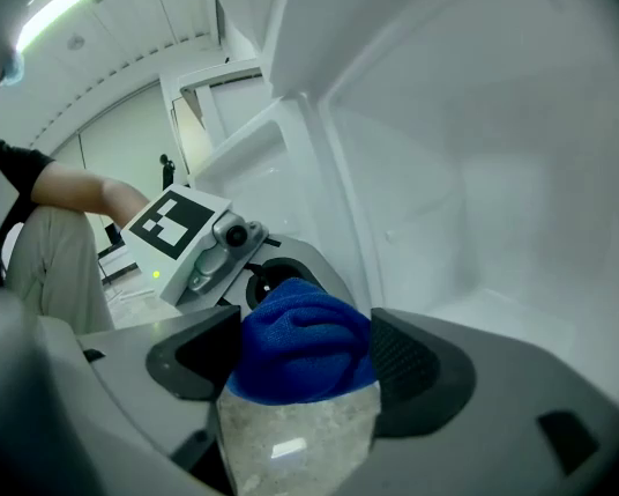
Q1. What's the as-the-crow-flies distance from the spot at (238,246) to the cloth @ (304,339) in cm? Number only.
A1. 8.9

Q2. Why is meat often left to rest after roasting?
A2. Resting lets the juices settle back through the meat, so less runs out when it is cut.

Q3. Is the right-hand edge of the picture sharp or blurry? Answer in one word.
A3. Blurry

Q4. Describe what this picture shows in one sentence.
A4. A gripper holds a bundled blue cloth beside a white, smooth-walled compartment, while a person and another device with a black-and-white marker are visible to the left.

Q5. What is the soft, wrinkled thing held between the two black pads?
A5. It is a blue cloth.

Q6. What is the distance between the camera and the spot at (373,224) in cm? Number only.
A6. 17.7

